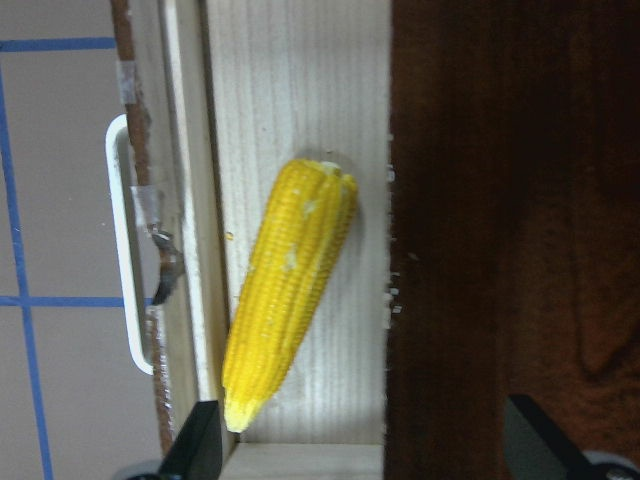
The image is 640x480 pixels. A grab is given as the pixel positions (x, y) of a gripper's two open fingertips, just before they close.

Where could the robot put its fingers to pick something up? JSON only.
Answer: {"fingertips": [[229, 283], [330, 317]]}

